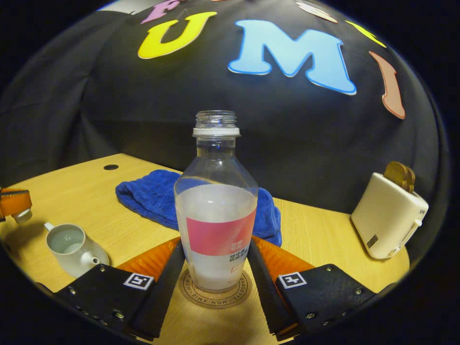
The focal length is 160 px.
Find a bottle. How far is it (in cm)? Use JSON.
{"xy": [215, 186], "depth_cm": 9.1}
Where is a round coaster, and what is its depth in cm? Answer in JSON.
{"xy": [236, 291], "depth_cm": 13.4}
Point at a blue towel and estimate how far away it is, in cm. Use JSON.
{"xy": [145, 194], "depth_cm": 31.3}
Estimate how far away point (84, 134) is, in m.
0.603
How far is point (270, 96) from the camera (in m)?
0.361
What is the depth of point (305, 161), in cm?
38.1
